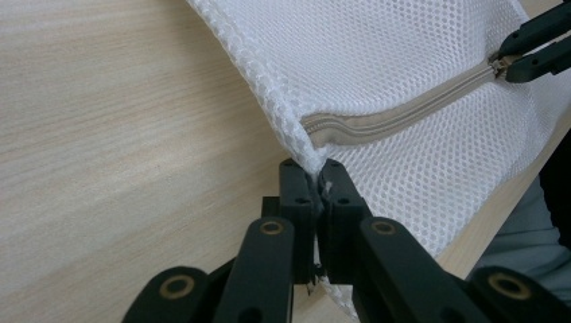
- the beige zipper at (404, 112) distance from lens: 16.1 centimetres
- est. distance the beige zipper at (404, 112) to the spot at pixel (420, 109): 1.3 centimetres
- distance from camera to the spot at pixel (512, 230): 29.7 centimetres
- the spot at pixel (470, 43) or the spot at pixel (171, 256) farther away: the spot at pixel (470, 43)
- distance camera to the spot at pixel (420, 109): 16.6 centimetres
